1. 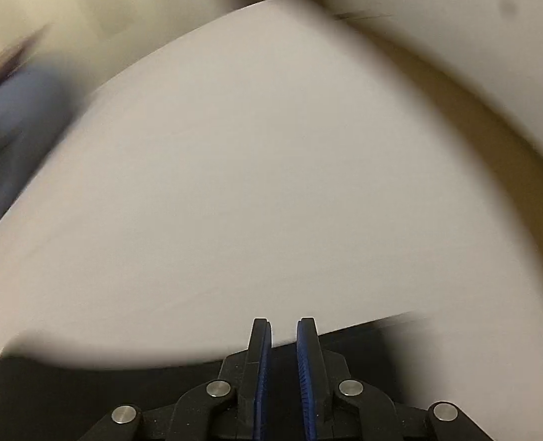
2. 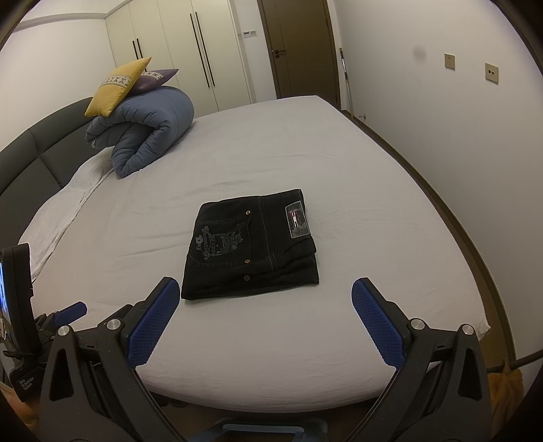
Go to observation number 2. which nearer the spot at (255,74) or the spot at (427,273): the spot at (427,273)
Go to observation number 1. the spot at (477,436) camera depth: 5 cm
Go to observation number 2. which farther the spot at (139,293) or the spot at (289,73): the spot at (289,73)
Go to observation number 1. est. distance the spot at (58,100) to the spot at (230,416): 147 cm
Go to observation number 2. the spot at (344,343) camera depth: 28 cm
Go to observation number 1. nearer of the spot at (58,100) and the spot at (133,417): the spot at (133,417)
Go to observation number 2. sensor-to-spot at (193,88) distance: 225 cm
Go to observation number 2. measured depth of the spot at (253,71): 238 cm
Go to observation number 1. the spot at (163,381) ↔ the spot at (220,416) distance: 19 cm
